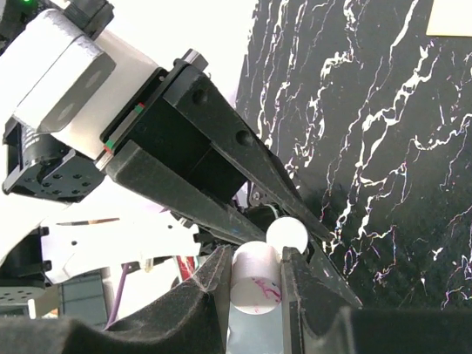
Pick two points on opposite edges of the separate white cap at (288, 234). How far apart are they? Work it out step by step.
Actual span ≈ 1.9 cm
Edges: (267, 238), (307, 232)
Apparent span = √((307 - 267)² + (238 - 232)²) = 40 px
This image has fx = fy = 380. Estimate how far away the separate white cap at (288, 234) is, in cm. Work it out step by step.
Depth = focal length × actual span / apparent span = 380 × 1.9 / 40 = 18.1 cm
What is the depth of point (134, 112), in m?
0.189
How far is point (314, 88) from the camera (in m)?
0.504
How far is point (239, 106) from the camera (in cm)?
72.4
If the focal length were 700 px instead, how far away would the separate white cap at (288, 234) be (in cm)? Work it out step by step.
Depth = focal length × actual span / apparent span = 700 × 1.9 / 40 = 33.2 cm
